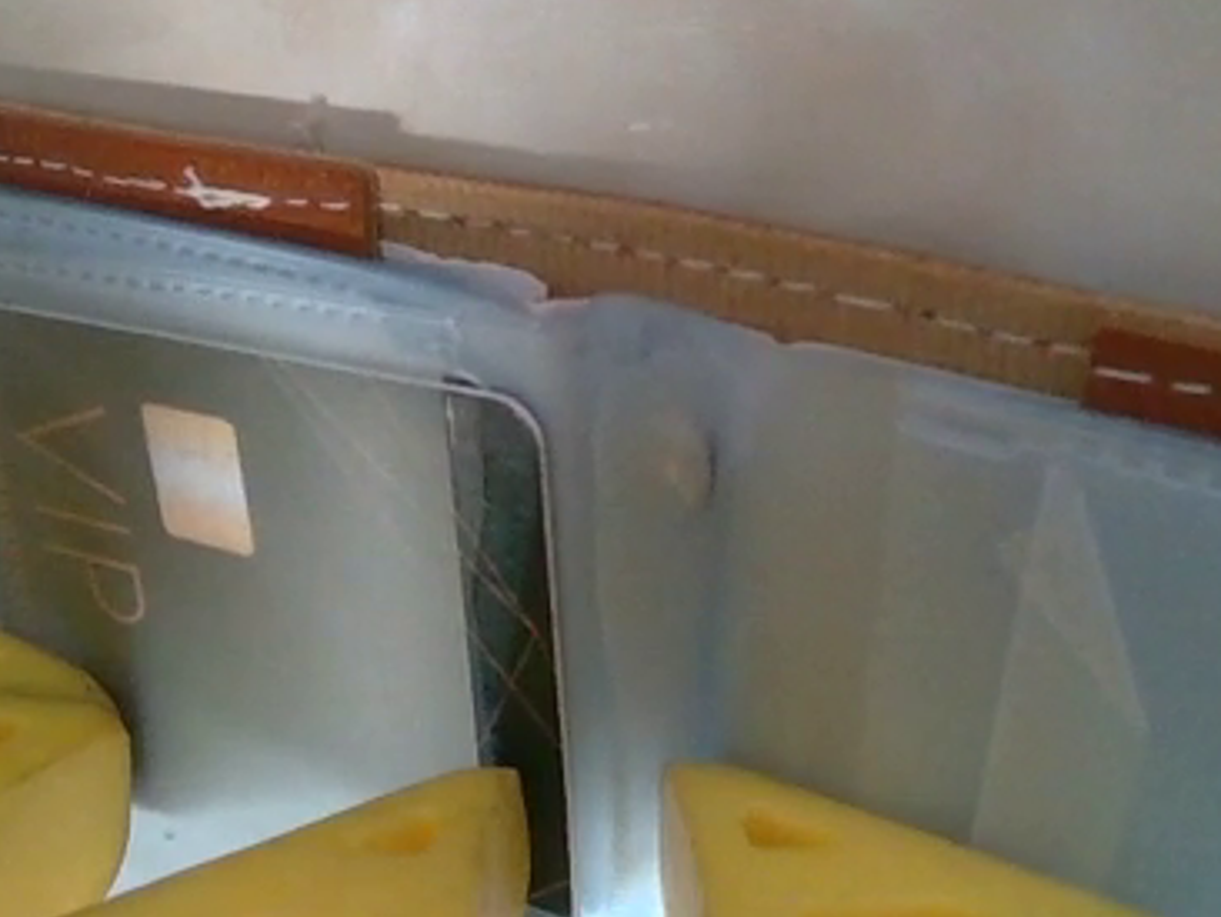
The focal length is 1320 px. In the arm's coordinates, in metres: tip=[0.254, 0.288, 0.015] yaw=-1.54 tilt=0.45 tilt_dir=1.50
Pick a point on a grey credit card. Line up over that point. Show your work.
Grey credit card: at (291, 551)
Where the gripper would land: (593, 826)
Gap right in the image ~ -0.024 m
Gap up in the image ~ 0.017 m
Image right, in the arm's axes = (cos(yaw), sin(yaw)) = (cos(-1.54), sin(-1.54)) = (0.031, -1.000)
Image up, in the arm's axes = (-sin(yaw), cos(yaw)) = (1.000, 0.031)
Move = gap right * image right + gap up * image up = -0.024 * (0.031, -1.000) + 0.017 * (1.000, 0.031) = (0.016, 0.025) m
Goal = tip + move = (0.254, 0.288) + (0.016, 0.025) = (0.270, 0.313) m
Distance to move = sqrt(0.016**2 + 0.025**2) = 0.030 m
Already lined up (within 0.02 m)? 0.030 >= 0.02, so no
